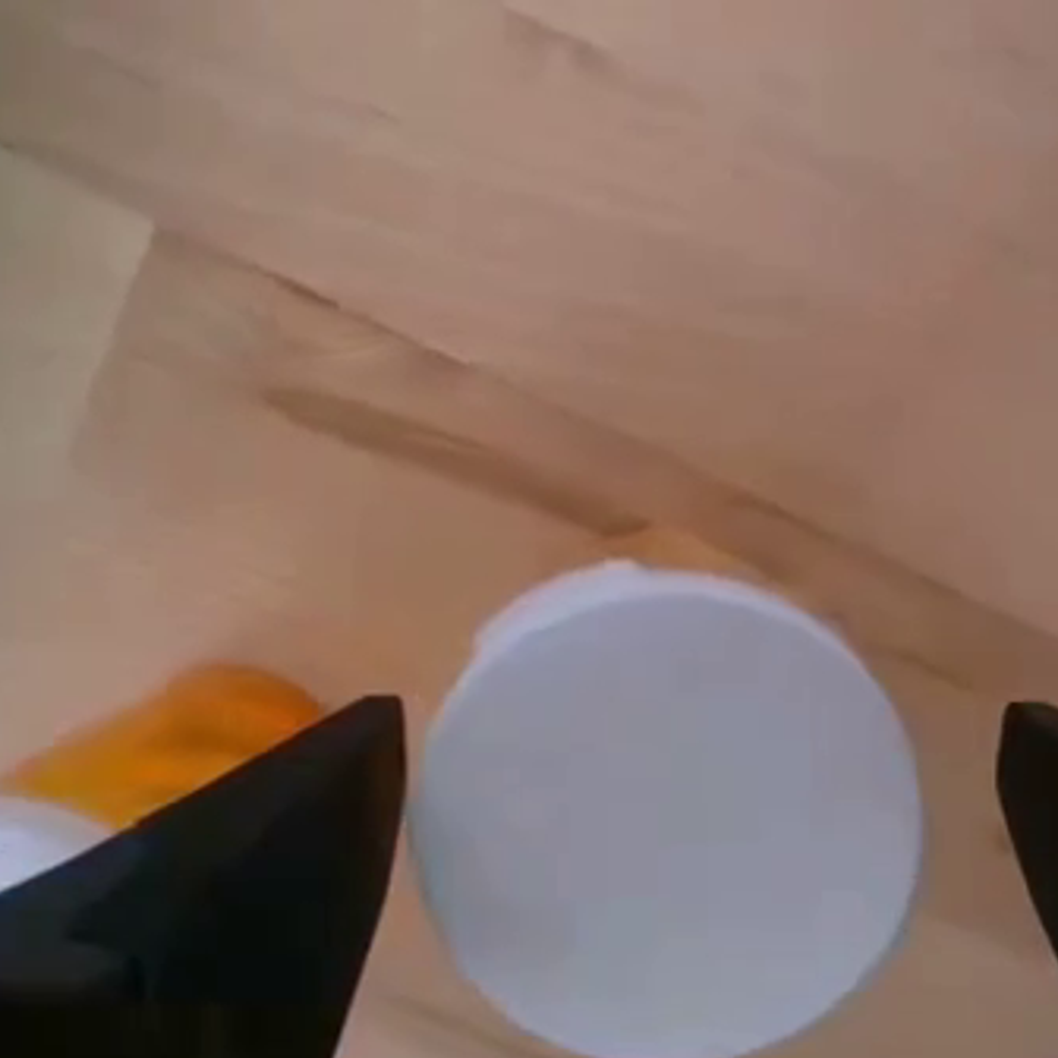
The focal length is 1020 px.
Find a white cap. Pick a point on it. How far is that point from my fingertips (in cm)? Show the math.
Where the fingertips would meet: at (716, 731), depth ≈ 10.9 cm
White cap: at (665, 804), depth ≈ 8.9 cm
Forward = object depth - fingertip depth = 8.9 - 10.9 = -2.0 cm
Right of the fingertips ≈ -0.6 cm
Down from the fingertips ≈ 0.3 cm
Total distance = √(forward² + right² + down²) = √((-2.0)² + (-0.6)² + 0.3²) = 2.1 cm
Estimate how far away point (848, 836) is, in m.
0.089
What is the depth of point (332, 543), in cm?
15.3
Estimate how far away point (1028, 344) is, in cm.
14.6
